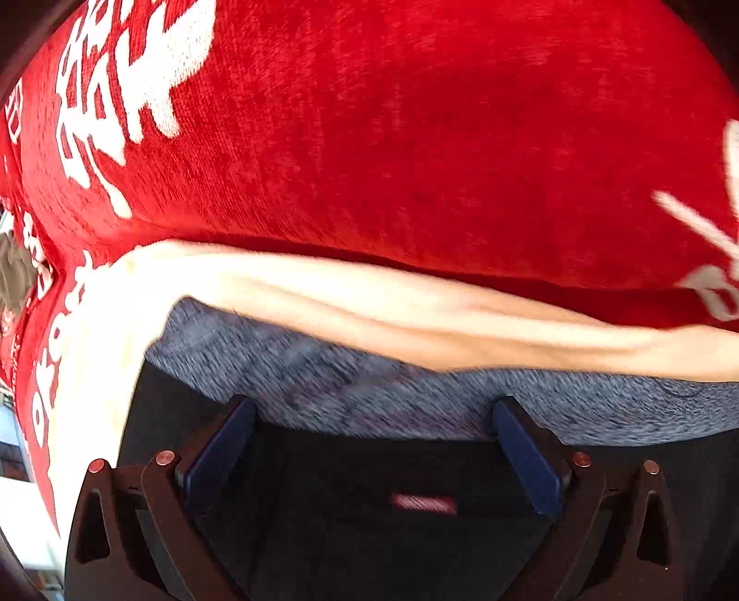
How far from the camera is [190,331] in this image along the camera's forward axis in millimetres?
133

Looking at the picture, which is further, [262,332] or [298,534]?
[262,332]

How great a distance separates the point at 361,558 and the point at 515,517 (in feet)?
0.218

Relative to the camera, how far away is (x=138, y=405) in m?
0.124

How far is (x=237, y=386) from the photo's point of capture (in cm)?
12.1

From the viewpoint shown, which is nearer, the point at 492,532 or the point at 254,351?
the point at 492,532

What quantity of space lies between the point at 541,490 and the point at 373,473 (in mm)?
67

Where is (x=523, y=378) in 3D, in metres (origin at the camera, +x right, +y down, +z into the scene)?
(0.067, 0.028, 0.109)

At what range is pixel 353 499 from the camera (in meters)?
0.100

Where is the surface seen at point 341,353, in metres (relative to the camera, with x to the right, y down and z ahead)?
(-0.012, 0.017, 0.122)

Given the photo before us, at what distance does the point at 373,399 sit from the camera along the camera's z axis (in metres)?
0.115

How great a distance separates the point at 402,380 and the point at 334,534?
0.073 m

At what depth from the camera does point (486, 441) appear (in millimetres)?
106

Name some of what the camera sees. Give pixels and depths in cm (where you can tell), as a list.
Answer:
- cream sheet (370, 301)
- pants (370, 532): 9.1 cm
- smooth cream cloth (324, 296)
- heathered blue-grey knit waistband (324, 384): 11.9 cm
- plush red blanket (393, 139)

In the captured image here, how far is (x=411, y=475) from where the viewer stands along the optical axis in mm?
103

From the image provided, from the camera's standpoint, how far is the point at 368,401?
115mm

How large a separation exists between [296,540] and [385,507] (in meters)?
0.042
